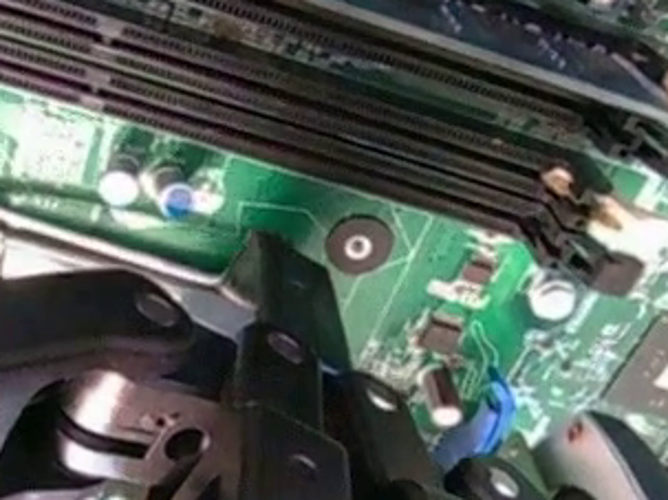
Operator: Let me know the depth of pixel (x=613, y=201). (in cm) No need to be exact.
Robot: 14 cm
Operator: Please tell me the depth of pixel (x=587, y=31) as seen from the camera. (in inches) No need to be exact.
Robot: 6 in
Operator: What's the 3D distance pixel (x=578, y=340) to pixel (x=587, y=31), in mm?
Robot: 63 mm
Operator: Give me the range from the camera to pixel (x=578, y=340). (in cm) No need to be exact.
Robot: 18 cm
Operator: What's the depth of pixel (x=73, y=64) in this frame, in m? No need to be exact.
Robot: 0.14 m
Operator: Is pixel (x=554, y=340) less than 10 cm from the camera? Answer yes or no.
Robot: No
